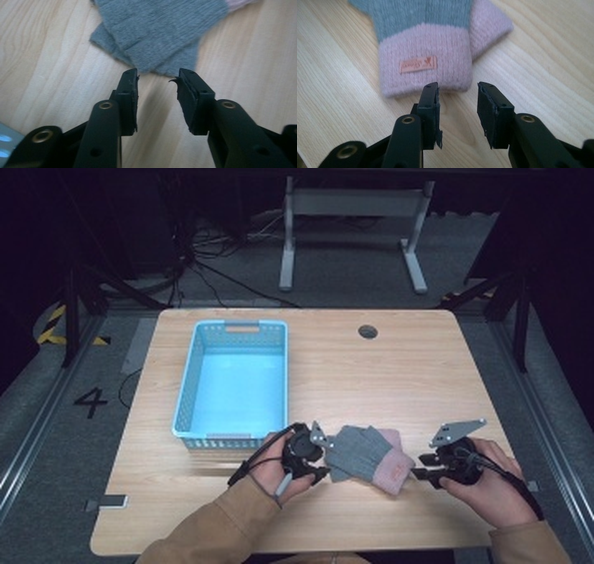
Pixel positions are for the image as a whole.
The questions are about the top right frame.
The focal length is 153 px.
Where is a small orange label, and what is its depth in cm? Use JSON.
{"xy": [417, 64], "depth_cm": 13.1}
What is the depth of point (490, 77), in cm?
14.5
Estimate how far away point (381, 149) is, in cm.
6.4
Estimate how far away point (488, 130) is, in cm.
8.3
